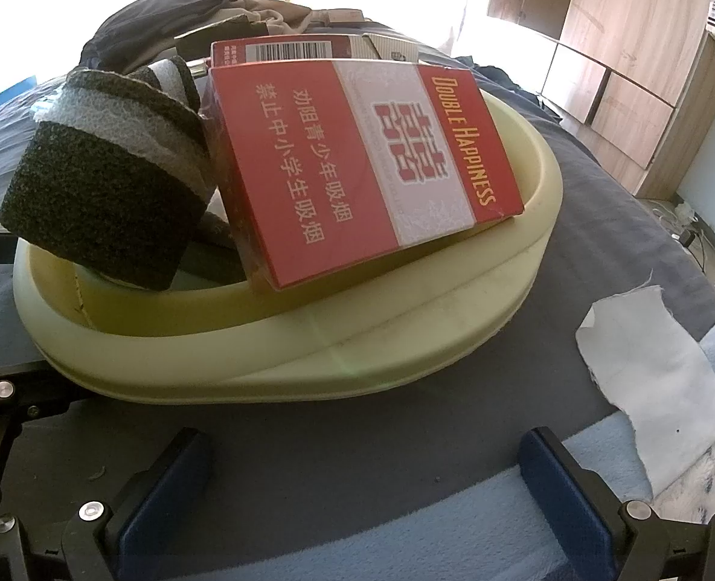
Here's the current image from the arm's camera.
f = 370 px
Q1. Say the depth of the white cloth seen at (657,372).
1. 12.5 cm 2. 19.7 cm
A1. 1.

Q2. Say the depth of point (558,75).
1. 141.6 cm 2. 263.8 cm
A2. 1.

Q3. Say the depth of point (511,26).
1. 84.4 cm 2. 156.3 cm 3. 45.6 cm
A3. 2.

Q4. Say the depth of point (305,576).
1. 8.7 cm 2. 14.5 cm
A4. 1.

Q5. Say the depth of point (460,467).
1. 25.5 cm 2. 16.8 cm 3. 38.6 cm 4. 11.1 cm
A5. 4.

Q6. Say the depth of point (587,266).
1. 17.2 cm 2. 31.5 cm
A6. 1.

